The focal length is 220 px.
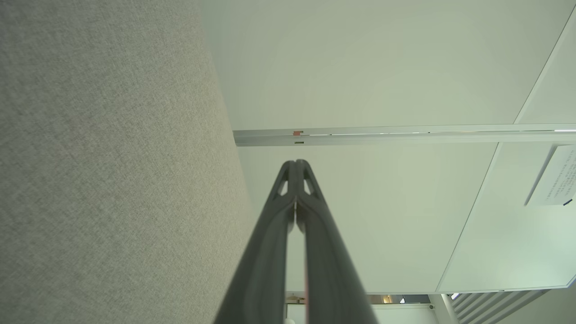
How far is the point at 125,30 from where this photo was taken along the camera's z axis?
0.172 metres

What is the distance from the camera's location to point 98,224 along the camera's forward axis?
15.0 centimetres

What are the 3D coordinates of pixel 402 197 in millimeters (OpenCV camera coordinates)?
(448, 169, 859)

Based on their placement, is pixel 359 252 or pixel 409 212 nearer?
pixel 409 212

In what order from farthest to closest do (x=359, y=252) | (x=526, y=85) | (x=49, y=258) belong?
(x=359, y=252) > (x=526, y=85) > (x=49, y=258)

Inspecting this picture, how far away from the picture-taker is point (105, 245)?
155mm

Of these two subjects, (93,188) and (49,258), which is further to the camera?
(93,188)

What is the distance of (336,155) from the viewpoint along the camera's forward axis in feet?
2.610

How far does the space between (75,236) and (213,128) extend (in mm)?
229

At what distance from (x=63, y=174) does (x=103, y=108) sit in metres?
0.053

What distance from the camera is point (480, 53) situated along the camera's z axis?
556 millimetres

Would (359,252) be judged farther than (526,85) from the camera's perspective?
Yes

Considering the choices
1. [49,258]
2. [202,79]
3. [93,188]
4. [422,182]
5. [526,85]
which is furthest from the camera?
[422,182]

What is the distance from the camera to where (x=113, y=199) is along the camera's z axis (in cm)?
16.1

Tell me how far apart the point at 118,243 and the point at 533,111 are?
986mm

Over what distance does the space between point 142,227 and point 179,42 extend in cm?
20.2

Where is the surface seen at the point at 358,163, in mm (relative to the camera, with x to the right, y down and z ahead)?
(257, 32, 802)

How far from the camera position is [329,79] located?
657 mm

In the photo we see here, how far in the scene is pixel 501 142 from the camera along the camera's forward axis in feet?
2.270

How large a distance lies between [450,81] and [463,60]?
60 millimetres

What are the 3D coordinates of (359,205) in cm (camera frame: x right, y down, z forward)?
(29.3, 21.0, 90.2)

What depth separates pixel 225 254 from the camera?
367 mm

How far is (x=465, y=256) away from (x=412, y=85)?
35.15 inches
